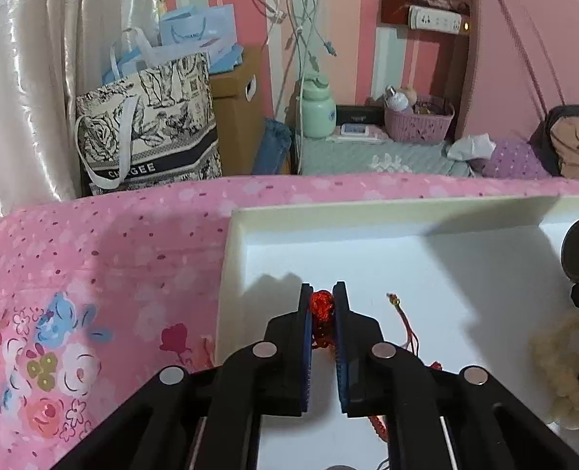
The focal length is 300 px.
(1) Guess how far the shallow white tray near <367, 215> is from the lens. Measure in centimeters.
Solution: I'd say 16.9 cm.
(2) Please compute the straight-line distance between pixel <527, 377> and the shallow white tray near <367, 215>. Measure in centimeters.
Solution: Estimated: 14.2 cm.
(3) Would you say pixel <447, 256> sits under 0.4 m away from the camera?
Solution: Yes
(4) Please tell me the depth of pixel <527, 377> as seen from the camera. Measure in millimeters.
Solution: Estimated at 117 mm.
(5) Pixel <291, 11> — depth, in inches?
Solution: I'd say 23.5 in.
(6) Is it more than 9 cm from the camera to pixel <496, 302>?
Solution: Yes
